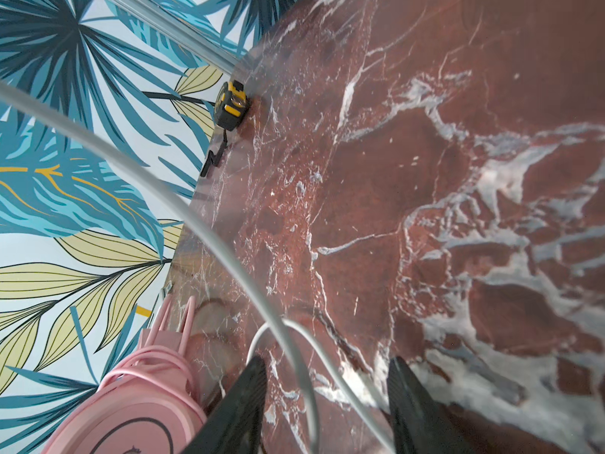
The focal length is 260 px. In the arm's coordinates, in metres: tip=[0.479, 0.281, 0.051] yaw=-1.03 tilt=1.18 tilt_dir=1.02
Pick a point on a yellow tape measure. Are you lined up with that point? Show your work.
Yellow tape measure: pixel (231, 106)
Where the gripper would land if lowered straight down: (374, 368)
Error right in the image ≈ -0.194 m
Error up in the image ≈ 0.311 m
Image right, in the arm's axes = (cos(yaw), sin(yaw)) = (cos(-1.03), sin(-1.03)) = (0.515, -0.857)
Image up, in the arm's axes = (-sin(yaw), cos(yaw)) = (0.857, 0.515)
Move = error right × image right + error up × image up = -0.194 × (0.515, -0.857) + 0.311 × (0.857, 0.515) = (0.167, 0.326) m
Goal = tip + move = (0.479, 0.281) + (0.167, 0.326) = (0.646, 0.607) m
Length of the move = √(0.167² + 0.326²) = 0.366 m
Lined up (within 0.02 m)? 0.366 ≥ 0.02, so no
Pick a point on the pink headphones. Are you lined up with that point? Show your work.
Pink headphones: pixel (137, 412)
Where the gripper would land if lowered straight down: (374, 368)
Error right in the image ≈ -0.181 m
Error up in the image ≈ -0.026 m
Image right, in the arm's axes = (cos(yaw), sin(yaw)) = (cos(-1.03), sin(-1.03)) = (0.515, -0.857)
Image up, in the arm's axes = (-sin(yaw), cos(yaw)) = (0.857, 0.515)
Move = error right × image right + error up × image up = -0.181 × (0.515, -0.857) + (-0.026) × (0.857, 0.515) = (-0.115, 0.142) m
Goal = tip + move = (0.479, 0.281) + (-0.115, 0.142) = (0.364, 0.423) m
Length of the move = √((-0.115)² + 0.142²) = 0.183 m
Lined up (within 0.02 m)? 0.183 ≥ 0.02, so no
